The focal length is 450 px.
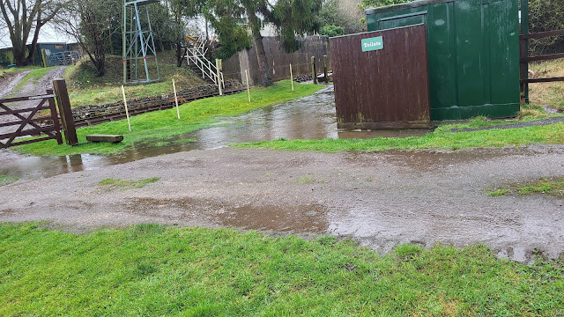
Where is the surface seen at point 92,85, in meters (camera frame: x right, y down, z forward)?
(-11.39, -4.36, 26.95)

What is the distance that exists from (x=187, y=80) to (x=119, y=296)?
1065 inches

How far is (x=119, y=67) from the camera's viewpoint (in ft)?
101

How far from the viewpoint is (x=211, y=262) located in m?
4.05

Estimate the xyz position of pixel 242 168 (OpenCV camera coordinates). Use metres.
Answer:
(-0.69, 0.18, 7.85)

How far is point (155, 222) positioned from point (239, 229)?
1176mm

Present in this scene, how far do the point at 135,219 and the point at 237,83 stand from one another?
26080 millimetres

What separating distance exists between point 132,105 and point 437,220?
18.9 m

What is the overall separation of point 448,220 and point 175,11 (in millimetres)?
28509

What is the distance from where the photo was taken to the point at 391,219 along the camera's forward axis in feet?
15.1

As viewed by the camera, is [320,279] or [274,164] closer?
[320,279]

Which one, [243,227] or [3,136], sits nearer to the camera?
[243,227]

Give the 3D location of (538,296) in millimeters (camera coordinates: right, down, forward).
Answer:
(1719, 923, 3008)

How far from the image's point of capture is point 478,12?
32.0 feet

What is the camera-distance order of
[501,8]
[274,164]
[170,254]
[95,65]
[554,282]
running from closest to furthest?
[554,282] → [170,254] → [274,164] → [501,8] → [95,65]

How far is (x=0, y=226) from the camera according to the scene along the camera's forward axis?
582 centimetres

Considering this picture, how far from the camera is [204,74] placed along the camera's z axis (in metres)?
31.4

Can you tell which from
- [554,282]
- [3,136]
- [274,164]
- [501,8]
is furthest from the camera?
[3,136]

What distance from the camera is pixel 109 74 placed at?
29.5 metres

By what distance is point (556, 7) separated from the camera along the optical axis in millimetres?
16328

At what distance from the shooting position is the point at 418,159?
699 cm

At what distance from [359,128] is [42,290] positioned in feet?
26.6

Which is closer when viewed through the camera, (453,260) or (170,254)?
(453,260)
